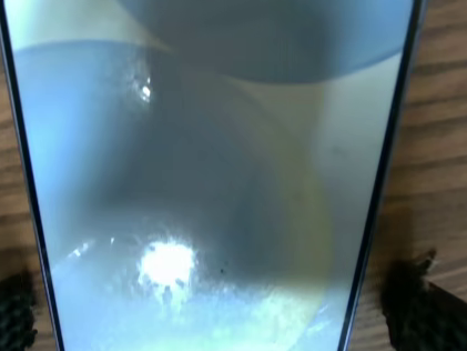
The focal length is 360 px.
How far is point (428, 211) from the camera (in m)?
0.087
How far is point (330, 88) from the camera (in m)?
0.069
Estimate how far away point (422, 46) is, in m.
0.073
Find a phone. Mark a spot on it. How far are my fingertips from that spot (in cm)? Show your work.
Where the fingertips would meet: at (194, 295), depth ≈ 9.5 cm
Phone: at (209, 78), depth ≈ 6.9 cm
Ahead = object depth − fingertip depth = 6.9 − 9.5 = -2.6 cm
Right of the fingertips ≈ 0.3 cm
Down from the fingertips ≈ -5.1 cm
Distance = √(ahead² + right² + down²) = √((-2.6)² + 0.3² + (-5.1)²) = 5.7 cm
